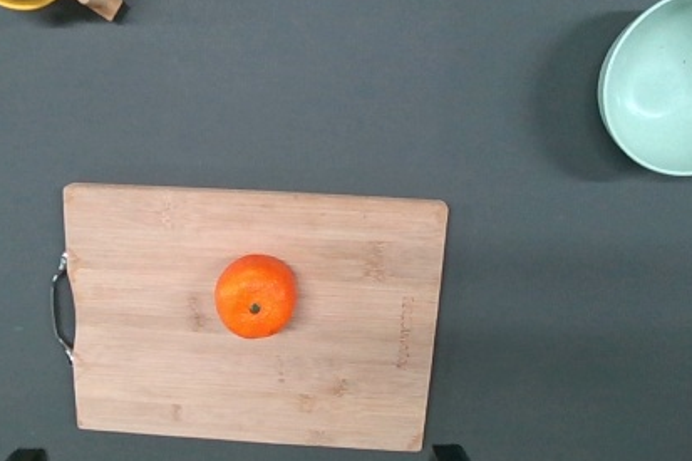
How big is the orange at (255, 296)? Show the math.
Physical size ≈ 6.8 cm
Opposite edges: (255, 255), (255, 337)
Size in pixels = 337 - 255 = 82 px
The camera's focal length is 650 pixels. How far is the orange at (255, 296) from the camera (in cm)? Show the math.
Depth = focal length × physical size / size in pixels = 650 × 6.8 / 82 = 53.9 cm
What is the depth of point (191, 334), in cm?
59.5
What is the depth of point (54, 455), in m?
0.646
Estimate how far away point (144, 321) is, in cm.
59.4
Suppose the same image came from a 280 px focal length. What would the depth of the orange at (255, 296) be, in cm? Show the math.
Depth = focal length × physical size / size in pixels = 280 × 6.8 / 82 = 23.2 cm
